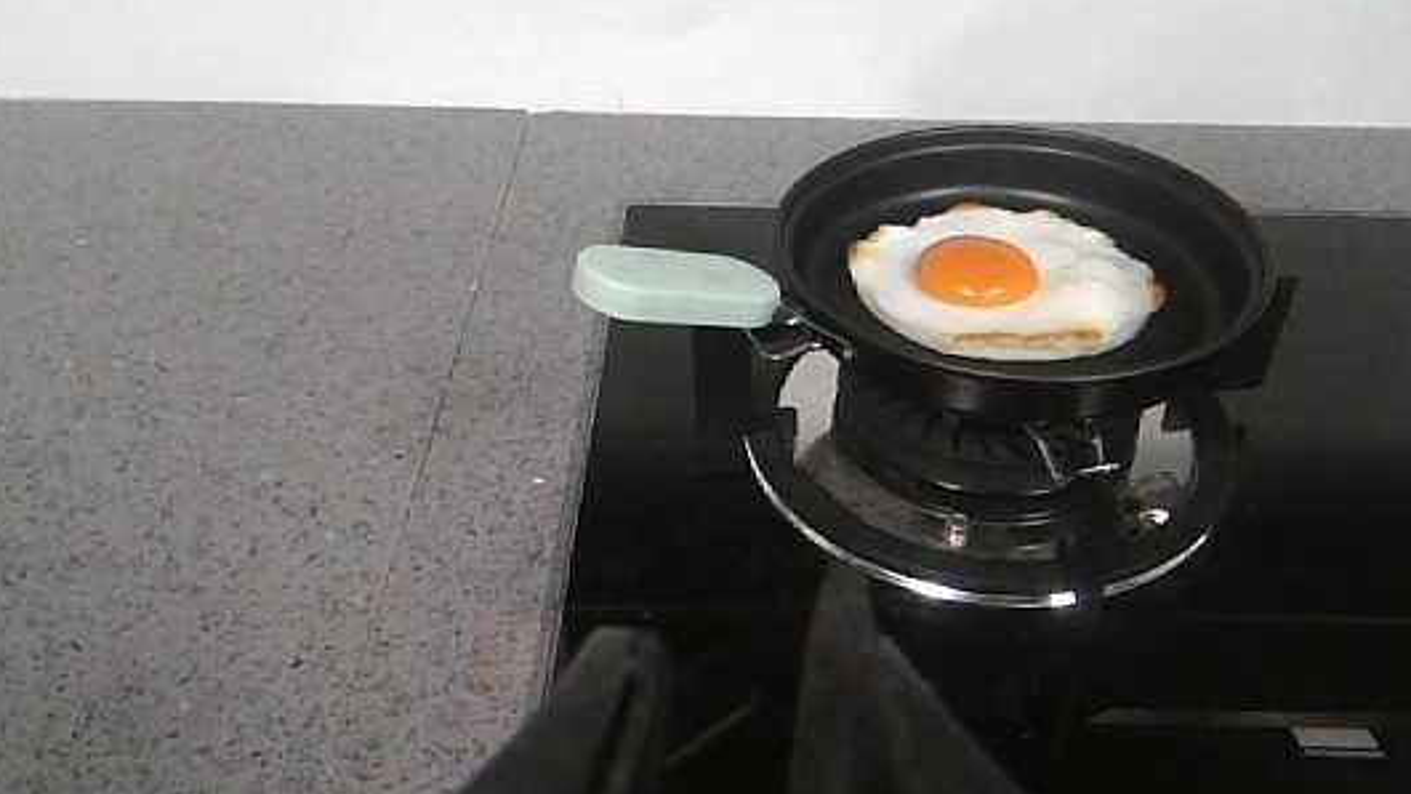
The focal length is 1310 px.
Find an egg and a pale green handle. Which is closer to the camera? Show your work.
Egg: at (978, 281), depth ≈ 43.7 cm
Pale green handle: at (634, 283), depth ≈ 36.2 cm
Comparison: 36.2 < 43.7
Closer: pale green handle
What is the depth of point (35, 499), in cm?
46.2
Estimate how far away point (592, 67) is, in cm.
67.6
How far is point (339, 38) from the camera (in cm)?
66.7
